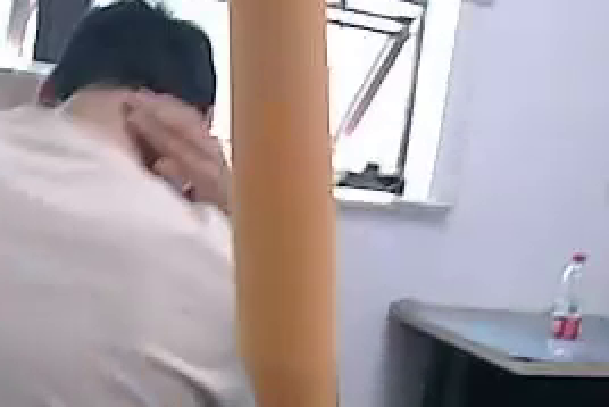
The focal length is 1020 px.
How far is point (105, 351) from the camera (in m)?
0.760
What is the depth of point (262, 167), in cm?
11.1
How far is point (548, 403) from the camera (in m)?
2.790
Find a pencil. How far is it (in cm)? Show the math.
Pixel: (278, 126)
Endpoints: (234, 285), (334, 283)
Size in the image = √((334 − 234)² + (285 − 283)²) = 100 px
Actual size ≈ 1.1 cm
Distance = focal length × actual size / size in the image = 1020 × 1.1 / 100 = 11.2 cm
